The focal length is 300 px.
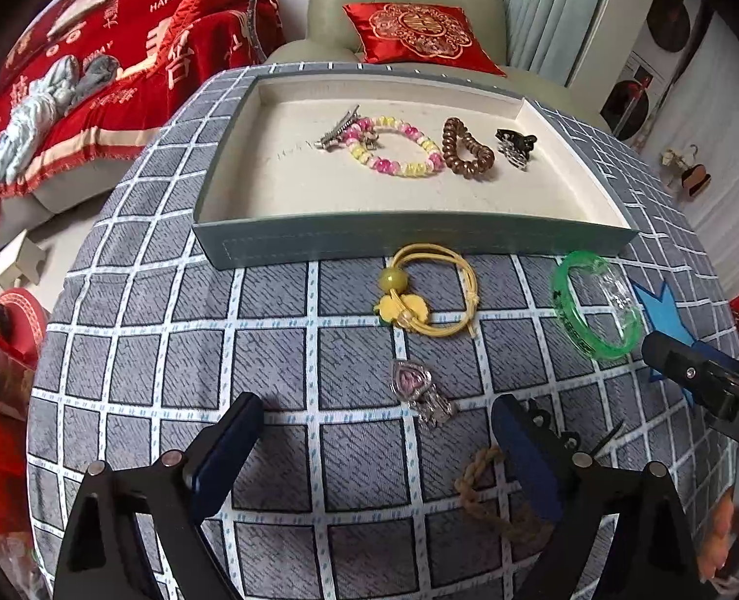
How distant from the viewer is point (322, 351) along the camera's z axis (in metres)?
0.129

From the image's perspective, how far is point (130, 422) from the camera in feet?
0.337

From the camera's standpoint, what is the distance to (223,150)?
152mm

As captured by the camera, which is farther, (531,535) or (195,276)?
(195,276)

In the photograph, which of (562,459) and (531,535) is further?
(531,535)

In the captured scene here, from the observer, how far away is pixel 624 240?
164 millimetres

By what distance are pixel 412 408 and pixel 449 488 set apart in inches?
1.53

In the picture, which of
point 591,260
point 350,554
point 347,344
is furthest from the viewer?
point 591,260

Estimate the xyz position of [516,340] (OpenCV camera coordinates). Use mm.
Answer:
(75, 20, 141)

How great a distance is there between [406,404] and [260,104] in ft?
0.923

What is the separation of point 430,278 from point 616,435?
14.5 centimetres

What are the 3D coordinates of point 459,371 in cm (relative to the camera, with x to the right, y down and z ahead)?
(4.1, 3.2, 13.0)

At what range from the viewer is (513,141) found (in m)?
0.222

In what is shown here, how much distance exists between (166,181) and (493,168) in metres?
0.255

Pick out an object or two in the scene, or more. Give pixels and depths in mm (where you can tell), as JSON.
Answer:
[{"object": "braided tan band", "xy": [490, 490]}, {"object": "counter", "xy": [275, 320], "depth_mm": 134}, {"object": "tray", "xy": [412, 233], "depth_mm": 140}, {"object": "yellow cord hair tie", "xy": [427, 291]}, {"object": "brown coil hair tie", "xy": [468, 149]}, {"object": "metal hair clip", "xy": [336, 133], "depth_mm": 197}]

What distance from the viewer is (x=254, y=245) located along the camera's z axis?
0.433 ft

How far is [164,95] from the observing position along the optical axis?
1.734 feet

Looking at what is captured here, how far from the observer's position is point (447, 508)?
0.326 feet
